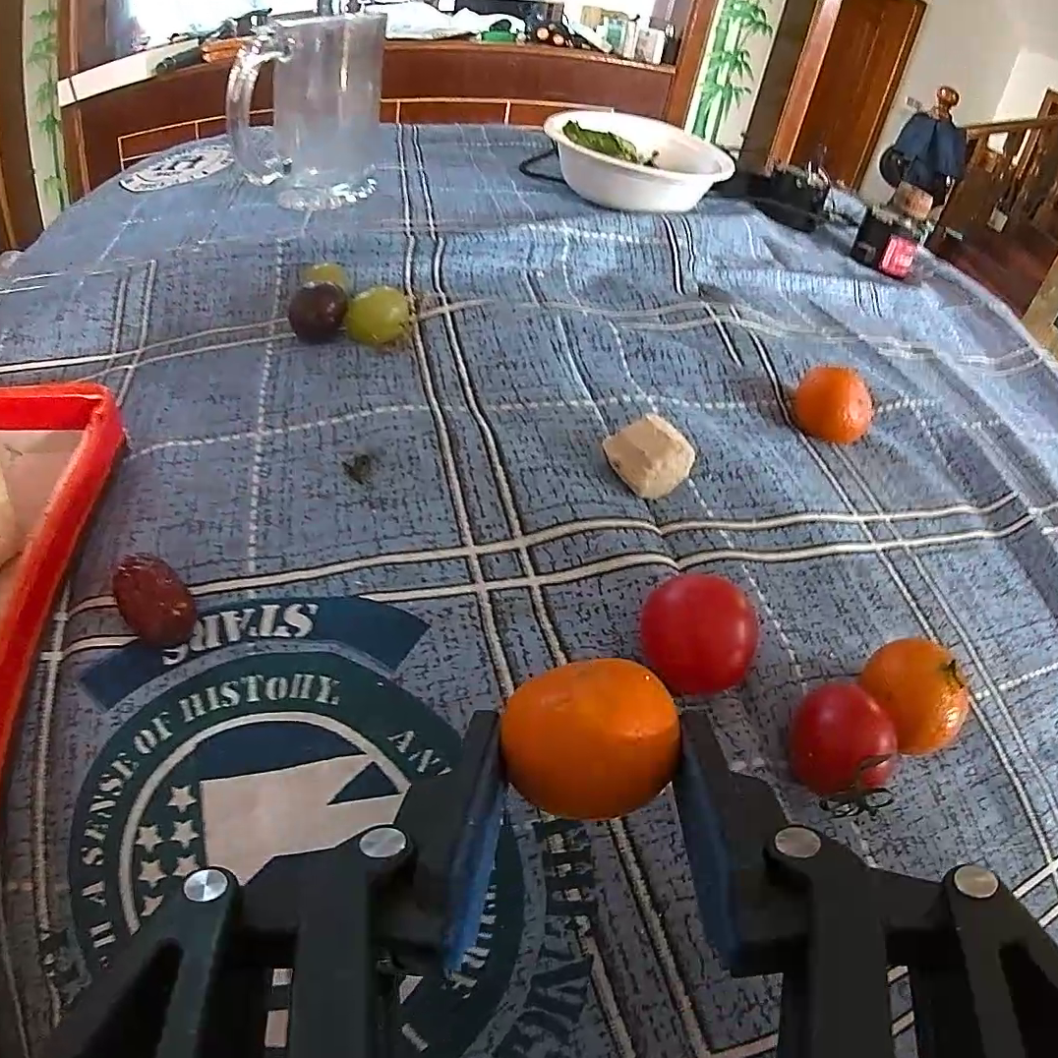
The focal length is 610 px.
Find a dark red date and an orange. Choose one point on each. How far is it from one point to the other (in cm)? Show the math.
Dark red date: pixel (151, 594), depth ~ 13.4 cm
Orange: pixel (588, 735), depth ~ 10.2 cm
Difference across the image ~ 12.1 cm
Depth difference = 13.4 - 10.2 = 3.2 cm
Total distance = sqrt(difference across the image**2 + depth difference**2) = sqrt(12.1**2 + 3.2**2) = 12.5 cm
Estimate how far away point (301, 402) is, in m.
0.211
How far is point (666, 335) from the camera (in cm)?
28.2
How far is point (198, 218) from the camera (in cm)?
31.5
